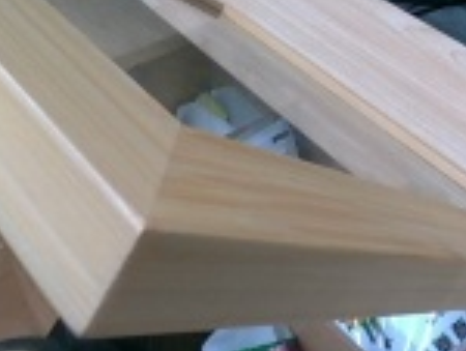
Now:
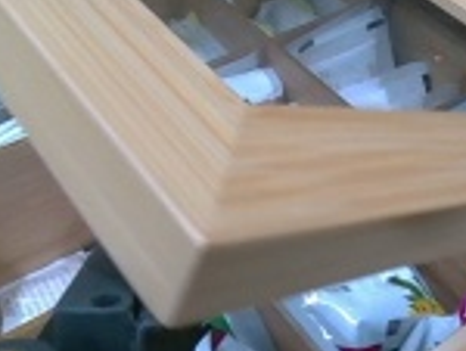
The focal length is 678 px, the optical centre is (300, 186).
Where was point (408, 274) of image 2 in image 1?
out of view
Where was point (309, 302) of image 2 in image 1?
out of view
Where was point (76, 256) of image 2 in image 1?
out of view
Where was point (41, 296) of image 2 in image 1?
out of view
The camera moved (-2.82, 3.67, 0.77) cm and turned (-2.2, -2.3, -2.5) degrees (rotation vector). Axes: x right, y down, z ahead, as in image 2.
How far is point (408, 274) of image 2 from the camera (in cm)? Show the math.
Same point in image 1: out of view, so can't triangulate
Estimated depth ≈ 22.4 cm
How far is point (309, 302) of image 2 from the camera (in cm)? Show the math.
Same point in image 1: out of view, so can't triangulate
Estimated depth ≈ 19.9 cm
